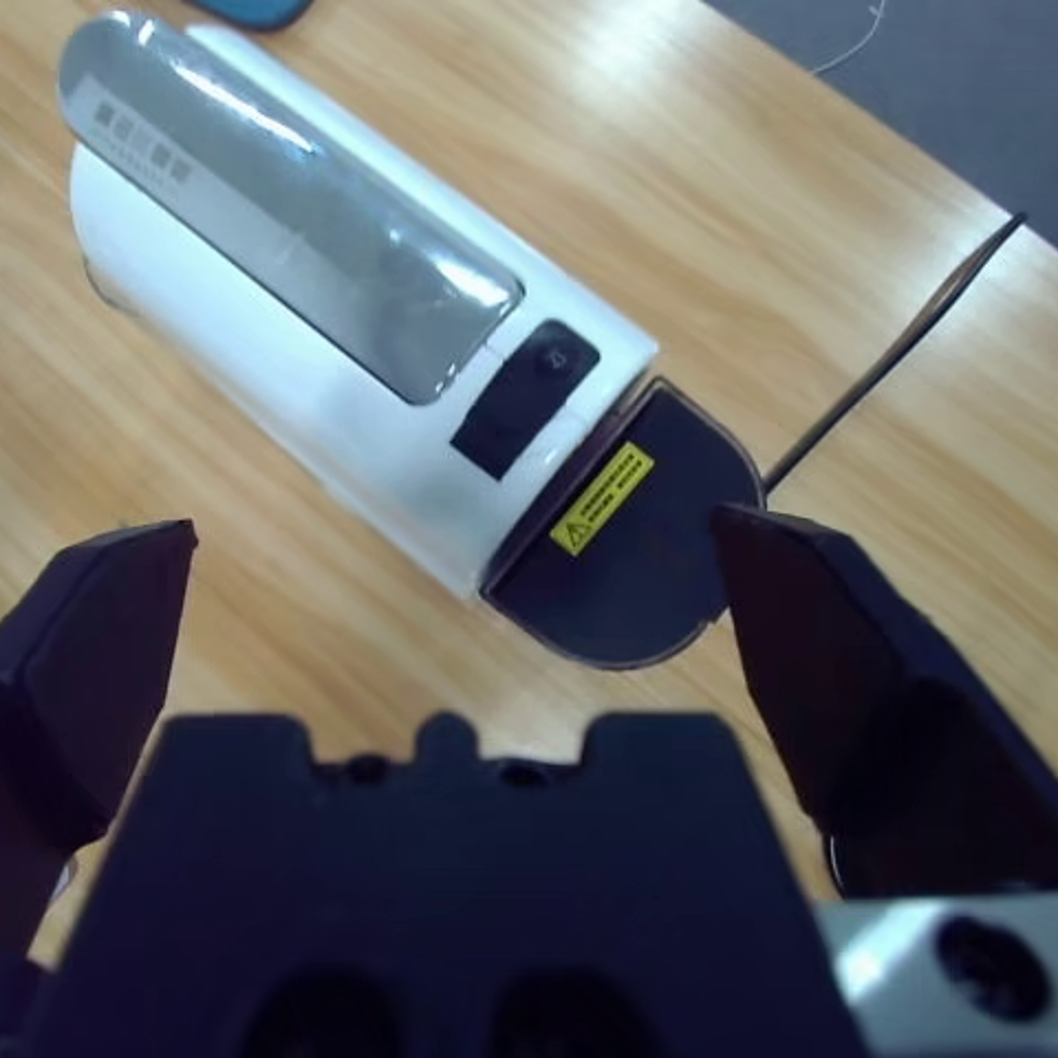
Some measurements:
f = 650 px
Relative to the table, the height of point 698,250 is 0 centimetres.
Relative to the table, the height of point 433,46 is 0 centimetres.
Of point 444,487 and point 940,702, point 940,702 is higher.
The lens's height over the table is 40 centimetres.
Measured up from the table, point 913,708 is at 33 centimetres.
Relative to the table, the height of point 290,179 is 22 centimetres.
